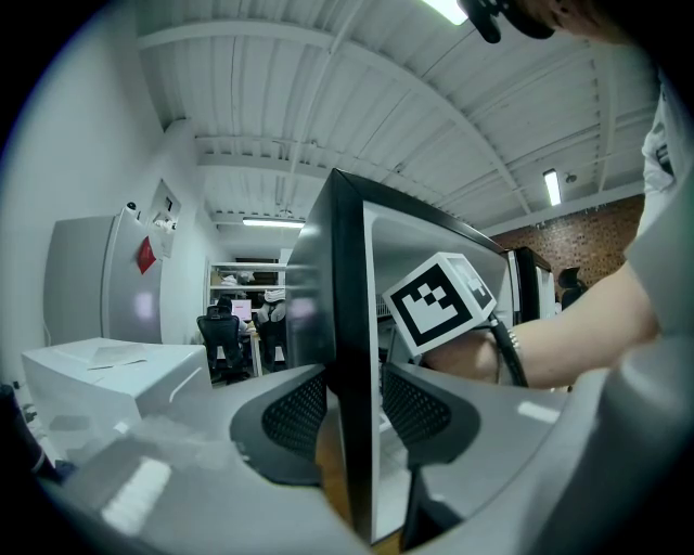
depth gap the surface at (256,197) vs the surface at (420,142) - 3 feet.
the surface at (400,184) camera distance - 8 feet.
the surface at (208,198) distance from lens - 7 feet.
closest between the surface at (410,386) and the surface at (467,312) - The surface at (410,386).
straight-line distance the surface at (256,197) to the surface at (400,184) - 8 feet.
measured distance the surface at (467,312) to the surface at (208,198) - 12 feet.
